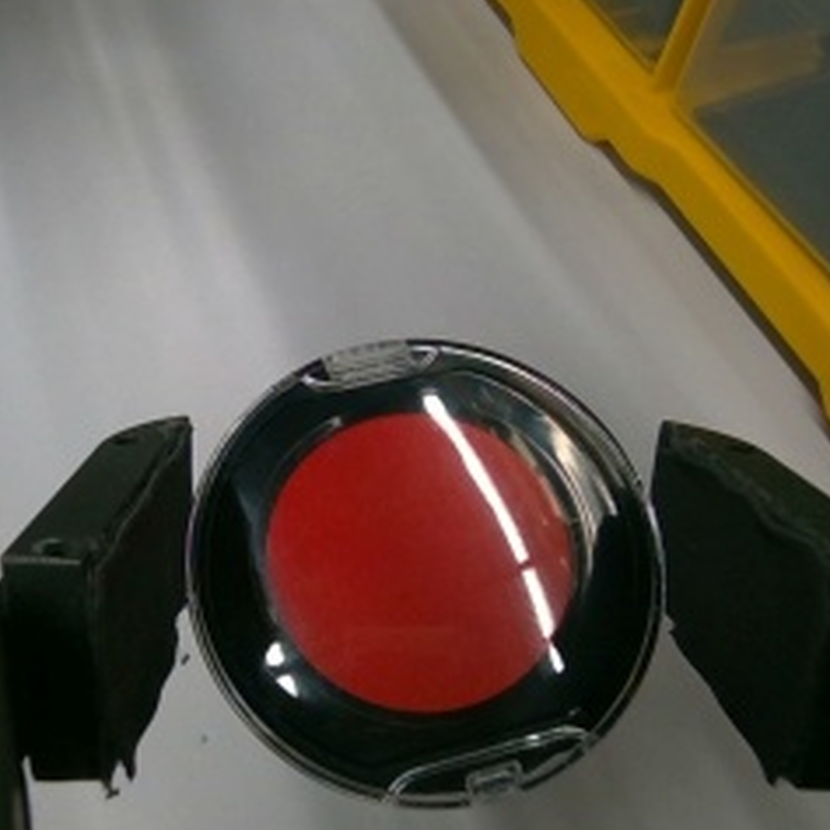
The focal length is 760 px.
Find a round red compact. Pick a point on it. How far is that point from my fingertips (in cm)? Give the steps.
Where the fingertips would meet: pixel (405, 471), depth ≈ 11.2 cm
Round red compact: pixel (425, 548), depth ≈ 8.3 cm
Ahead = object depth − fingertip depth = 8.3 − 11.2 = -2.9 cm
Right of the fingertips ≈ 0.0 cm
Down from the fingertips ≈ 0.6 cm
Total distance = √(ahead² + right² + down²) = √((-2.9)² + 0.0² + 0.6²) = 3.0 cm
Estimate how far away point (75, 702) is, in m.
0.07
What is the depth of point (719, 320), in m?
0.21
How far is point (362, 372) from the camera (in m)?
0.09
